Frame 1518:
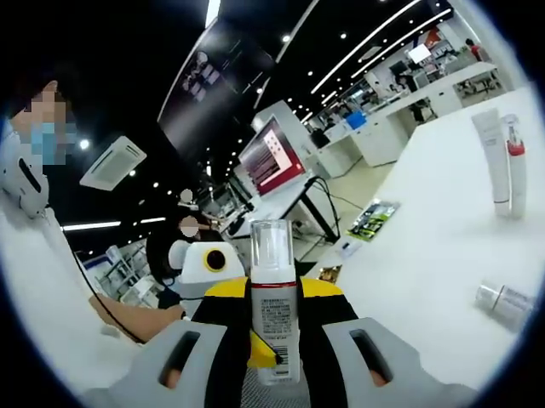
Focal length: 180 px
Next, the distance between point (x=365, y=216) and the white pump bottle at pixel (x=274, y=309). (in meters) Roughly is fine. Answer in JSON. {"result_m": 0.49}
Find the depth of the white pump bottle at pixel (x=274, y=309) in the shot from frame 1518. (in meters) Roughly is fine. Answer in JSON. {"result_m": 0.09}
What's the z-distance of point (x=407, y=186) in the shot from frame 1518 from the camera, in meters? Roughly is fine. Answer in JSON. {"result_m": 0.44}
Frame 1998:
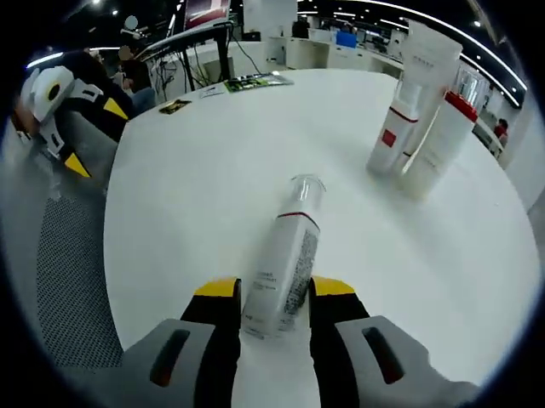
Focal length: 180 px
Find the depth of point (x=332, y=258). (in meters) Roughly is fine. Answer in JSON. {"result_m": 0.13}
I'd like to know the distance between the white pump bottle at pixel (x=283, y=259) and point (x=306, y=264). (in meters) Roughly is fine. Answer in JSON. {"result_m": 0.02}
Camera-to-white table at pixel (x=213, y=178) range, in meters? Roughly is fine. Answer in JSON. {"result_m": 0.18}
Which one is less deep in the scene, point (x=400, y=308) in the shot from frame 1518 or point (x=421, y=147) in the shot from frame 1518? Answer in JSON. {"result": "point (x=400, y=308) in the shot from frame 1518"}
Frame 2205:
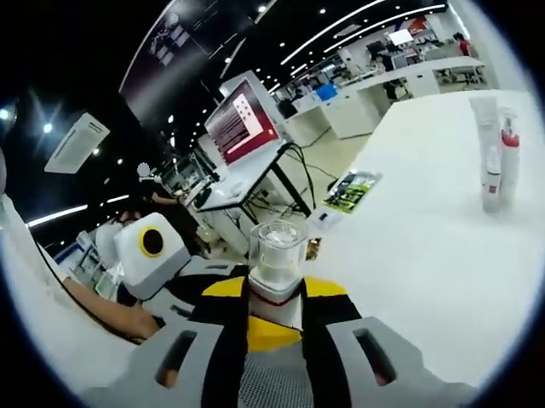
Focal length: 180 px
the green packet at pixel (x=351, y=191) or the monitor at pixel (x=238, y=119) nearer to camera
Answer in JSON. {"result": "green packet"}
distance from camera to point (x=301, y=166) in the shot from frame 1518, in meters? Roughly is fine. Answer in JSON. {"result_m": 0.57}
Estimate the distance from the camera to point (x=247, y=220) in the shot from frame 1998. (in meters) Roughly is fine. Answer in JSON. {"result_m": 0.15}
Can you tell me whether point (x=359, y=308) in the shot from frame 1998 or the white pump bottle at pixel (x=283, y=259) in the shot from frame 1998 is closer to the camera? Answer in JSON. {"result": "point (x=359, y=308) in the shot from frame 1998"}
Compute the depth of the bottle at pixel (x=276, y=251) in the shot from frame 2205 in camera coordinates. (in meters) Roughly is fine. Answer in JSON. {"result_m": 0.08}
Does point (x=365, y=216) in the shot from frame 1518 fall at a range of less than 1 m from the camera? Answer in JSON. {"result": true}
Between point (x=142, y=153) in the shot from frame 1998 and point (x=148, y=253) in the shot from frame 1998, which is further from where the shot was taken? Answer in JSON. {"result": "point (x=142, y=153) in the shot from frame 1998"}
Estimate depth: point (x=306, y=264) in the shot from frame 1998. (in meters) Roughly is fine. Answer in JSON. {"result_m": 0.11}
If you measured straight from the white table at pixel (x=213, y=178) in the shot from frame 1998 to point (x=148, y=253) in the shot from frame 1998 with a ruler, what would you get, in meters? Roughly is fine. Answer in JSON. {"result_m": 0.10}
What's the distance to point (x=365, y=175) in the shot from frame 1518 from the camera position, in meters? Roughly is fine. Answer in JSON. {"result_m": 2.77}
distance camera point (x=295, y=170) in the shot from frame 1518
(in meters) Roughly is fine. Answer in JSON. {"result_m": 0.60}
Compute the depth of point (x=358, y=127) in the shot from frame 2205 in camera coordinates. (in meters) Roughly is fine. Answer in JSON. {"result_m": 2.42}
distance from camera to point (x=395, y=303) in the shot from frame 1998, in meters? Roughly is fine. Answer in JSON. {"result_m": 0.10}
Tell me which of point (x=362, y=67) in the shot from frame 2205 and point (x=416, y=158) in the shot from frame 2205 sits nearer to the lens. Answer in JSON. {"result": "point (x=416, y=158) in the shot from frame 2205"}
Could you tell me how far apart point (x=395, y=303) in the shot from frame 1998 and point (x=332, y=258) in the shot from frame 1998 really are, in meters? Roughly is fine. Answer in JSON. {"result_m": 0.07}
